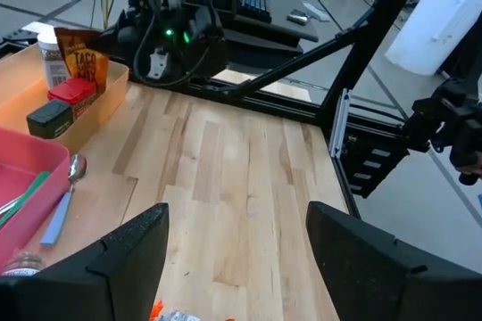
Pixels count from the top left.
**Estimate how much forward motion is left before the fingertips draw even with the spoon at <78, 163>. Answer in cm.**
about 30.3 centimeters

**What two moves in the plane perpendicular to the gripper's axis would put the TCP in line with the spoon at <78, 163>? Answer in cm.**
left: 21.0 centimeters, down: 9.1 centimeters

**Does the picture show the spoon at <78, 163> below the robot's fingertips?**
no

